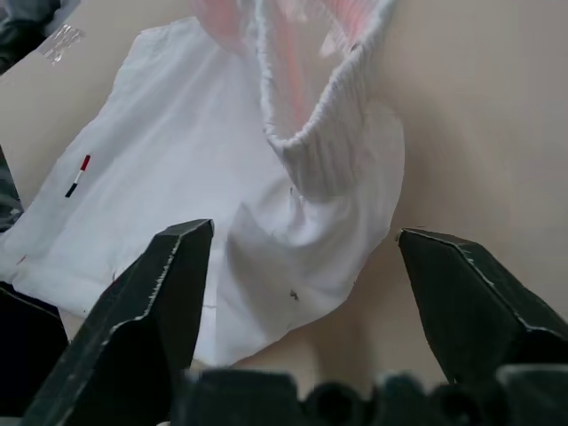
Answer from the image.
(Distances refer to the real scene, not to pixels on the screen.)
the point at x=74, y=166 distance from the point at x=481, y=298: 311 millimetres
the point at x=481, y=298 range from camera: 65 millimetres
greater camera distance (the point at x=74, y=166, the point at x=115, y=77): The point at x=115, y=77
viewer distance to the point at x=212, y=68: 271 millimetres
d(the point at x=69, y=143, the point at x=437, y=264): 340 millimetres
